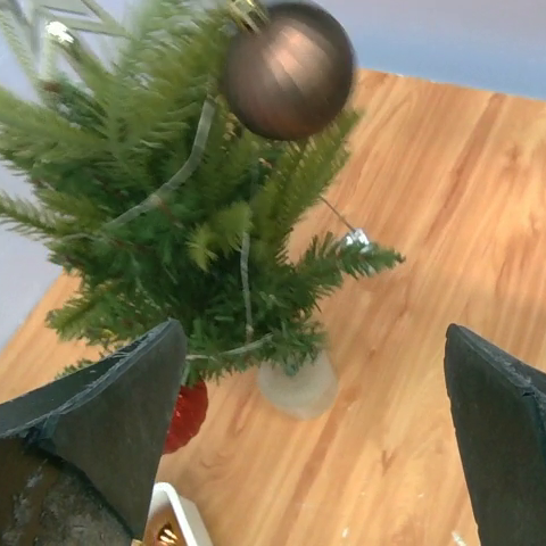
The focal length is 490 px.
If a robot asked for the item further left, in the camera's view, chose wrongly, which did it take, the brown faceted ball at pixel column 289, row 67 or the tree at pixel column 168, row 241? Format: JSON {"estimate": "the brown faceted ball"}
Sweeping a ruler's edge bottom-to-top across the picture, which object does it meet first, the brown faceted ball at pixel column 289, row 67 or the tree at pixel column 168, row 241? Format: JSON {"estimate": "the tree"}
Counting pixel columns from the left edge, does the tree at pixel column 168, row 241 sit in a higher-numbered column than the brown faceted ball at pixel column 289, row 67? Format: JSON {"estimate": "no"}
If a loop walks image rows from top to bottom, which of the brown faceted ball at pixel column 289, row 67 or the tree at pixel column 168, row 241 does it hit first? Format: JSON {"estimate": "the brown faceted ball"}
